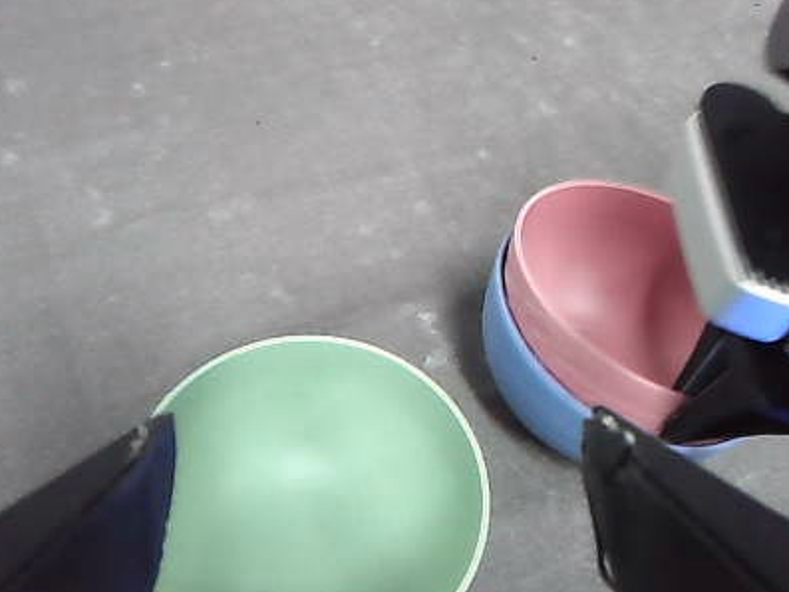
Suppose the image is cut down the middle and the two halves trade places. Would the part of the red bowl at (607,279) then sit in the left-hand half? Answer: Yes
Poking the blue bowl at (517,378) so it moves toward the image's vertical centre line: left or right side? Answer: Right
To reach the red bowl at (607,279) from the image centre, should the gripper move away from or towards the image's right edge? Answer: Towards
